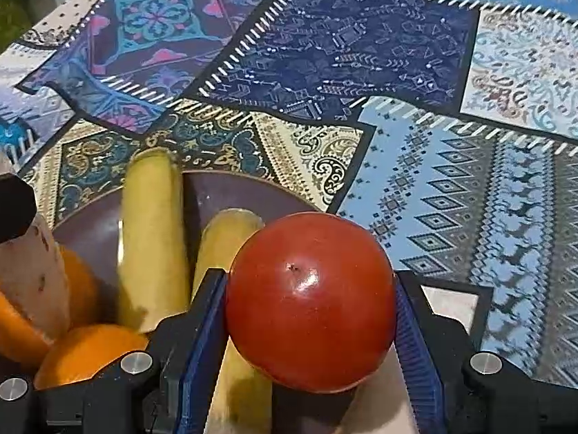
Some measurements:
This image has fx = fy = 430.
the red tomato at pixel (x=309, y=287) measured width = 4.2 centimeters
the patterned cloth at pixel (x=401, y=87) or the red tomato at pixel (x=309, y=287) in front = the red tomato
